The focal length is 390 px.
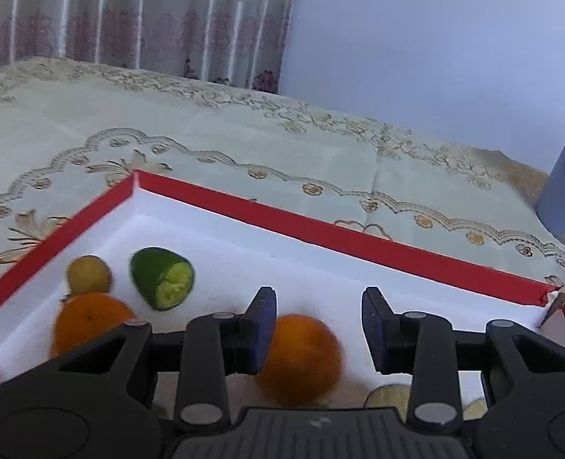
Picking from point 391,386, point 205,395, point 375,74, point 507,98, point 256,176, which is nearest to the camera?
point 205,395

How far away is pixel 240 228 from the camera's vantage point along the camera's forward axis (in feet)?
0.877

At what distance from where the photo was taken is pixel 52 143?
1.181 ft

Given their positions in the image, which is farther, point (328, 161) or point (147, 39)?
point (147, 39)

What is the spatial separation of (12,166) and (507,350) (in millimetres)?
396

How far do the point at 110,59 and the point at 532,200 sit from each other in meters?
0.978

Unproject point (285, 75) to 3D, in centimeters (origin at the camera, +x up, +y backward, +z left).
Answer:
(51.3, -126.7, -0.5)

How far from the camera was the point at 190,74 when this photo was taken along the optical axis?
1.135 meters

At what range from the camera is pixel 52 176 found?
1.019 feet

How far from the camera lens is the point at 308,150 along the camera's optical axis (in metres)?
0.436

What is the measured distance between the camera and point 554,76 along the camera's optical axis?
76.8cm

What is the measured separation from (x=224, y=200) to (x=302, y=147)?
0.197 meters

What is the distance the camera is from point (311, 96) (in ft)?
4.065

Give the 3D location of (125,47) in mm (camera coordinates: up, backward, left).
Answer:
(446, -874, 405)

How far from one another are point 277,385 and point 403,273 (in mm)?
126

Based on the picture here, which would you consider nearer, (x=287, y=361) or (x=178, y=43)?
(x=287, y=361)

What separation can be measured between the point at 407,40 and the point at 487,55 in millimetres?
230

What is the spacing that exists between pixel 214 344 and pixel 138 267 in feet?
0.465

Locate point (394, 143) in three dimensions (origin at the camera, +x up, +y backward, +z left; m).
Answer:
(0.113, -0.500, -0.146)

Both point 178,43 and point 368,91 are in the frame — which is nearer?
point 178,43

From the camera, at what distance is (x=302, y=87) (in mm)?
1249

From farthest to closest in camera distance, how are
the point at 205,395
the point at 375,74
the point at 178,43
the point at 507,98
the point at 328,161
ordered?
the point at 375,74
the point at 178,43
the point at 507,98
the point at 328,161
the point at 205,395

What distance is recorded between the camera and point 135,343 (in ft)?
0.267
